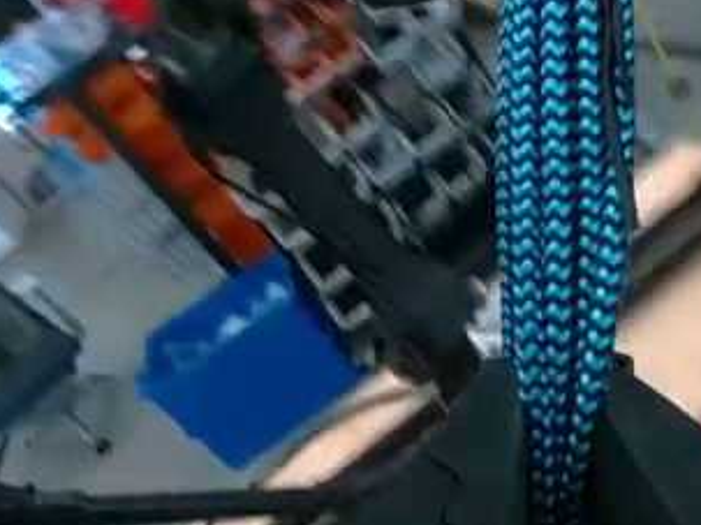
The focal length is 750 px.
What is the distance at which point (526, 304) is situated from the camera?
0.299 feet

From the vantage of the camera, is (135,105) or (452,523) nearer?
(452,523)

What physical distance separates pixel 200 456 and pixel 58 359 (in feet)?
3.22

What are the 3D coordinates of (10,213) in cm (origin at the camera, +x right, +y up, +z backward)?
(-224.1, 32.8, -543.8)

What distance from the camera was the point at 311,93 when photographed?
2.27m

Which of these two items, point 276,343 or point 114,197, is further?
point 114,197

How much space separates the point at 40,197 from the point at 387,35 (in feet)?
13.09

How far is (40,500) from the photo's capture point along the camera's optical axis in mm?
626

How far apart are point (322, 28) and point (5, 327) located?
6.848ft

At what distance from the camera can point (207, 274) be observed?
114.54 inches

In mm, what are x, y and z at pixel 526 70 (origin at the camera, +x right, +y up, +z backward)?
(21, 23, -88)

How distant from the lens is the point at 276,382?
2.41 meters

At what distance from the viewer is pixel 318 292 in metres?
2.43

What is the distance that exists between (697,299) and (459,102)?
5.627ft

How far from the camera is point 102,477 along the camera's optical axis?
300.5cm

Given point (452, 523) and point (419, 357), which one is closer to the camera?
point (452, 523)

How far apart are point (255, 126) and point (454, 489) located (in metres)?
0.54

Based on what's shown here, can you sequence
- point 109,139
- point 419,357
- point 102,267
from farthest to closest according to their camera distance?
1. point 102,267
2. point 109,139
3. point 419,357

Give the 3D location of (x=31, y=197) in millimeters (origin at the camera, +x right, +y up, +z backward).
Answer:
(-2140, 444, -5515)

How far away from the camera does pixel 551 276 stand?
89mm

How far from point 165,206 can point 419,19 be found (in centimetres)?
112.2

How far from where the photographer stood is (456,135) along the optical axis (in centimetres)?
232.0

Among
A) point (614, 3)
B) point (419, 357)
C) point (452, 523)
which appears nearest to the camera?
point (452, 523)
